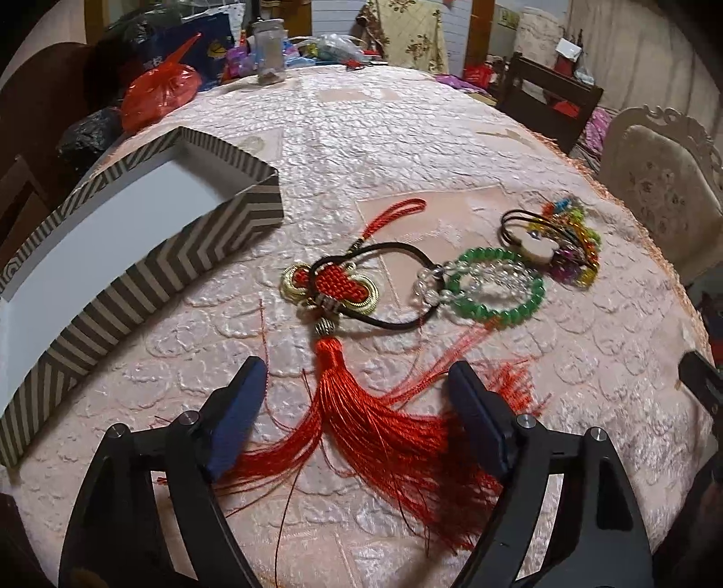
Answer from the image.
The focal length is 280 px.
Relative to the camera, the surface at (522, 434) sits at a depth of 6.3 centimetres.
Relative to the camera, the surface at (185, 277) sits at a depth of 14.0 centimetres.
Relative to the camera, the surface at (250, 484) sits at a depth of 8.9 centimetres.
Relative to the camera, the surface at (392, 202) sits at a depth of 19.4 centimetres.
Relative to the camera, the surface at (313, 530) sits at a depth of 7.9 centimetres.
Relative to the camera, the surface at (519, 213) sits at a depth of 19.5 centimetres.
